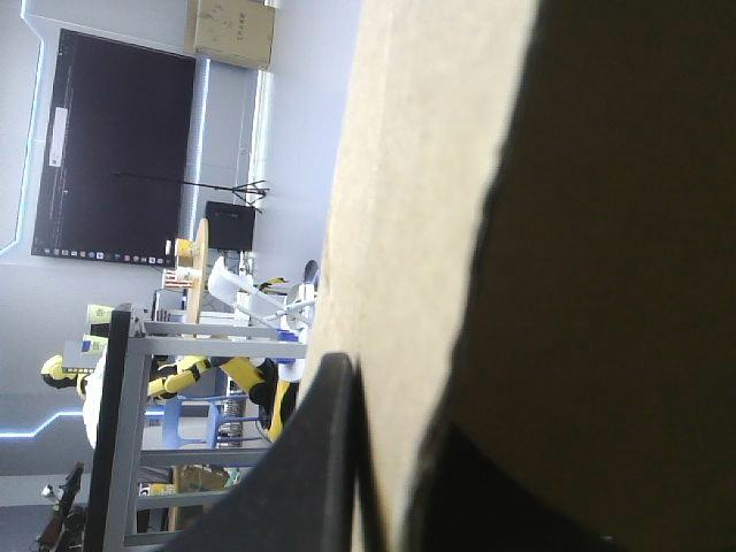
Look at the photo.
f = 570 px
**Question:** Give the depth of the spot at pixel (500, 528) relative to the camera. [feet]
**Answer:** 0.2 ft

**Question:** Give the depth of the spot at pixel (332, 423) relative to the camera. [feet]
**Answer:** 0.3 ft

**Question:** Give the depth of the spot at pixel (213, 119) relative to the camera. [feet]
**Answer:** 14.1 ft

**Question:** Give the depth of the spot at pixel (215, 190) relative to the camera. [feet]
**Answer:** 14.1 ft

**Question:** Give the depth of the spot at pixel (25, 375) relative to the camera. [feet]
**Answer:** 12.8 ft

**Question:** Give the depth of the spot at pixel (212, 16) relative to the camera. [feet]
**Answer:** 12.8 ft

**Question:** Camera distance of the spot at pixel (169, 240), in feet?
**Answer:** 13.8 ft

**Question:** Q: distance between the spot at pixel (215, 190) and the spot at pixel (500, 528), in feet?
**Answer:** 14.4 ft

